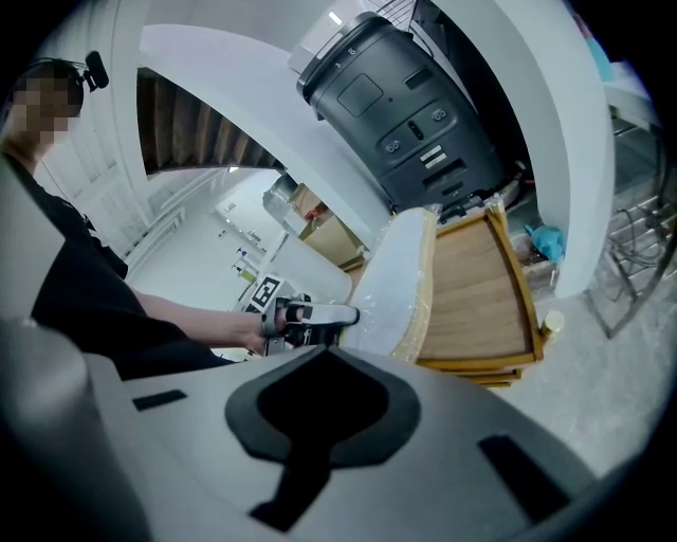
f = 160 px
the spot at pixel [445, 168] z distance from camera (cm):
54.9
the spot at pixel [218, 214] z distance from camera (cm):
251.3
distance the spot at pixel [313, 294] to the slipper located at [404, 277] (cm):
28.7
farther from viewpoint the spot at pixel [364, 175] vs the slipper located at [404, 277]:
spot at pixel [364, 175]
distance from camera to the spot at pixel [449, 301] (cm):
24.3
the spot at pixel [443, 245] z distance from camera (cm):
31.6
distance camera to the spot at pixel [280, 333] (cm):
23.6
